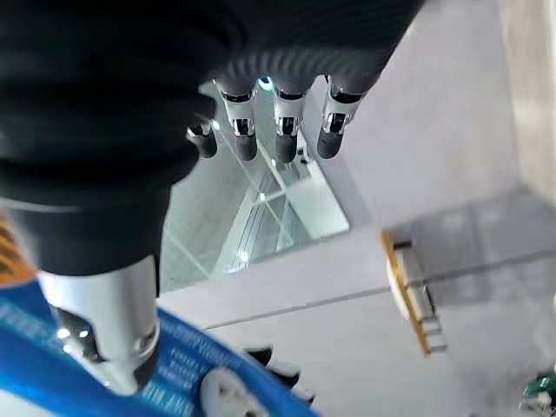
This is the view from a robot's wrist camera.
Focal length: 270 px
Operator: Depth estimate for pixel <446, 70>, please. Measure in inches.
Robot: Roughly 16.8 inches.
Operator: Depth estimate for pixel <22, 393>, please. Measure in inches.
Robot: Roughly 4.7 inches.
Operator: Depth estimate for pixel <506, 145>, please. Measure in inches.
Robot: Roughly 18.4 inches.
